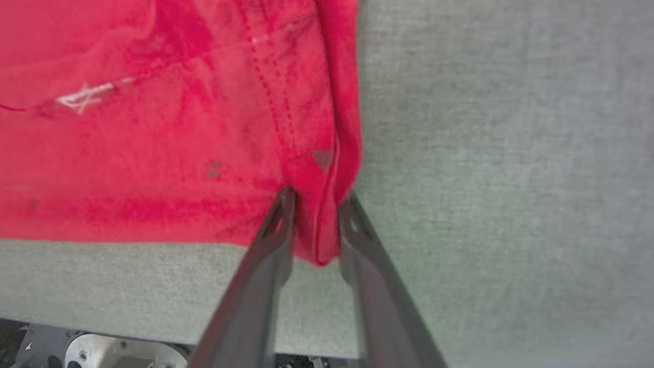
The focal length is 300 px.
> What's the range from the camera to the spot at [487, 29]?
Around 90mm.
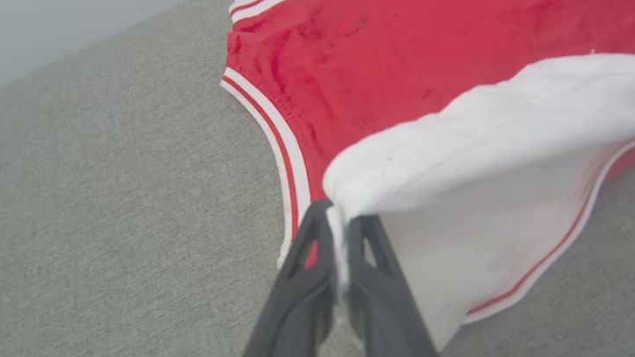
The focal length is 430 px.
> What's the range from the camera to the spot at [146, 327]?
Around 221mm.
